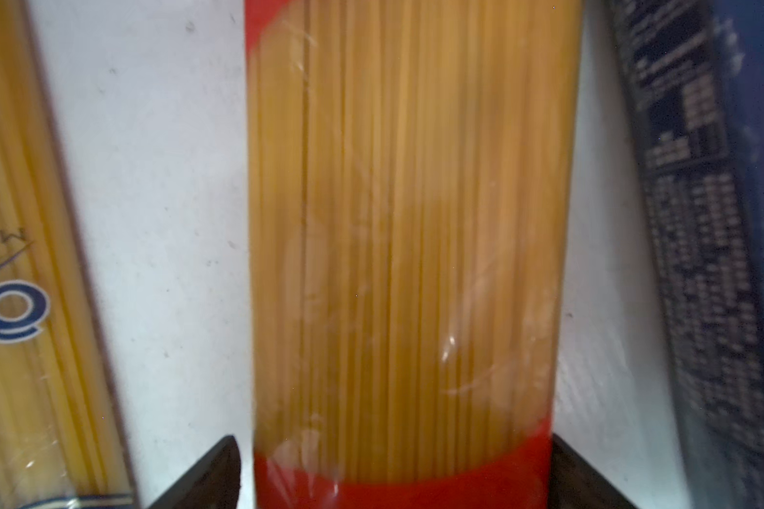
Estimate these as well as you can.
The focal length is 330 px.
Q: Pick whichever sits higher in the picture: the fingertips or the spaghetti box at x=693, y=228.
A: the spaghetti box at x=693, y=228
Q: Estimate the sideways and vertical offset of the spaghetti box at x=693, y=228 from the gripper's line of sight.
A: 7.0 cm to the right and 6.2 cm up
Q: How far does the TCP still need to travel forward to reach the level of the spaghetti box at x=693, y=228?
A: 0.6 cm
